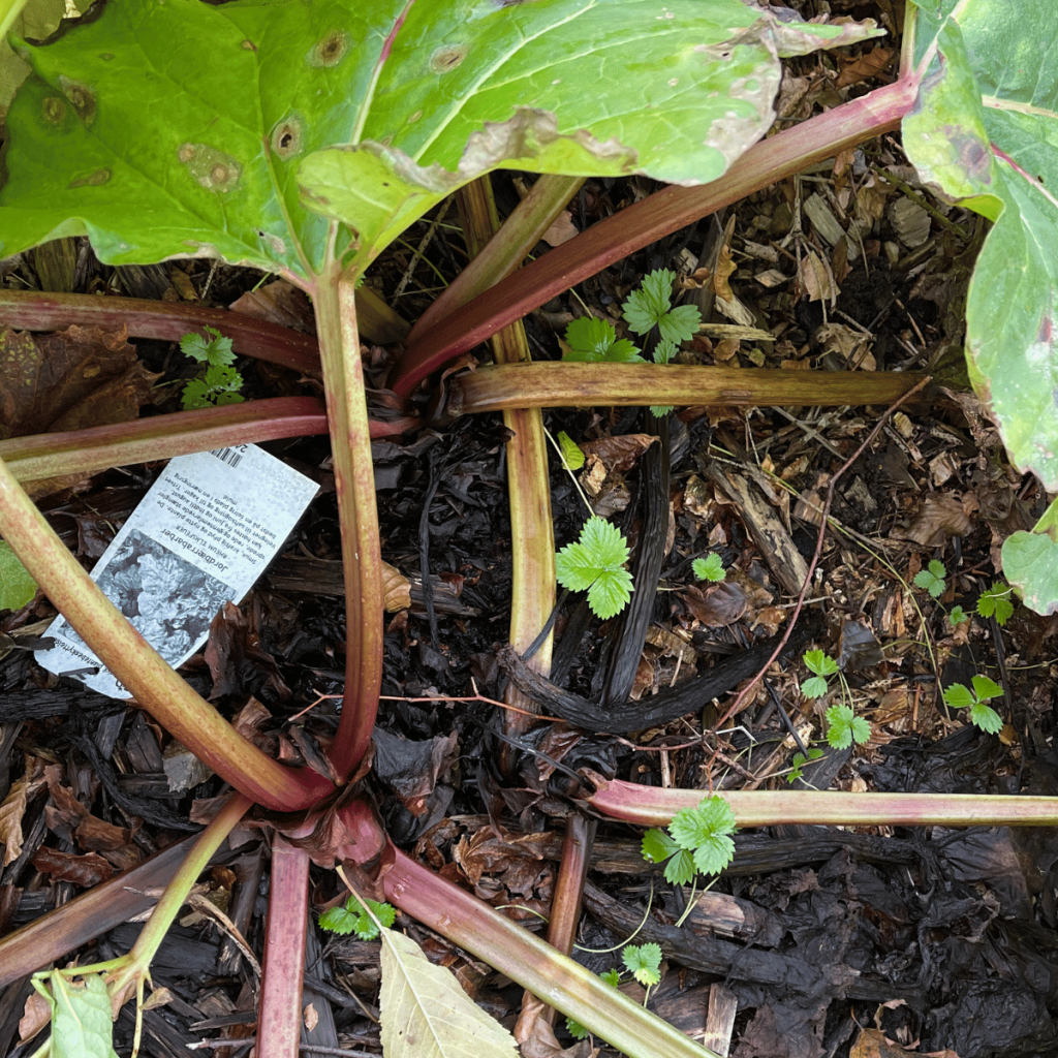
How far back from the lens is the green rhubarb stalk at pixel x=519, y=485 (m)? 0.664 m, roughly.
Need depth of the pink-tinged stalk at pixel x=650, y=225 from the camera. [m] 0.602 m or so.
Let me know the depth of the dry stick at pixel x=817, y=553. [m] Somewhere near 0.734 m.
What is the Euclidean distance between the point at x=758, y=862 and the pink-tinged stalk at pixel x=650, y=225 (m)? Just about 0.366 m.
